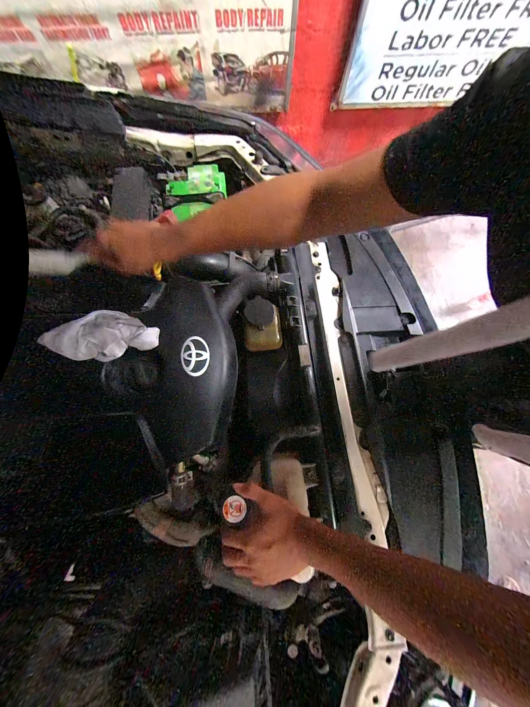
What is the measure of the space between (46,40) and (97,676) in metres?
2.371

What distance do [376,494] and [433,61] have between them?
2308 millimetres

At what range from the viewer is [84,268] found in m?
0.414

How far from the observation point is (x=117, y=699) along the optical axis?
1.006ft

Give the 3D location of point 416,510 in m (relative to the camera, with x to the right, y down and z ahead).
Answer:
(0.279, 0.289, 0.418)

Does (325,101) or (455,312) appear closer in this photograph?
(325,101)

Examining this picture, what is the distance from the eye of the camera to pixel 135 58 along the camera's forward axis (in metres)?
1.205

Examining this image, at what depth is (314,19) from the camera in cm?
114.2

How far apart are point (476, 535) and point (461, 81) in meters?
2.492

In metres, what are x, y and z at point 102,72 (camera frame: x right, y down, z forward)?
(-0.899, -1.560, 1.262)

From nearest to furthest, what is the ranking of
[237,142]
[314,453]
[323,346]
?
[314,453]
[323,346]
[237,142]

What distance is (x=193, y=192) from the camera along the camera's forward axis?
628 mm

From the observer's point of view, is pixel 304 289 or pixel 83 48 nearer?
pixel 304 289

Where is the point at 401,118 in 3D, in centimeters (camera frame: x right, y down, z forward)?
(100.7, -173.3, 167.9)

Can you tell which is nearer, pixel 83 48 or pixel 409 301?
pixel 409 301

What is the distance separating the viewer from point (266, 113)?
1.455 m

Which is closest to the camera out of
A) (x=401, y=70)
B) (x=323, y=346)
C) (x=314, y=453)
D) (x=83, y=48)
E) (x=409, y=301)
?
(x=314, y=453)

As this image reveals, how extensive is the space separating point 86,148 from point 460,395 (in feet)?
3.700

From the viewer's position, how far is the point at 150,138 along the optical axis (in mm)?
649

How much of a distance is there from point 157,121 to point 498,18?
2.046 meters

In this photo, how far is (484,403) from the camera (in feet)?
1.430

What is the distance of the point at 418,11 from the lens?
44.93 inches

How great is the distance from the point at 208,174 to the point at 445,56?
6.066 ft
